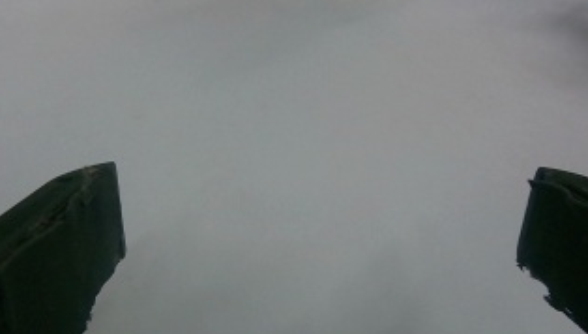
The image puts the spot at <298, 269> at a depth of 15.9 cm.
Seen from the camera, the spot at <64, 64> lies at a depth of 22.5 cm.
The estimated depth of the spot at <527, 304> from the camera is 16.5 cm.
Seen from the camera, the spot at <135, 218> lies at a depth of 16.3 cm.
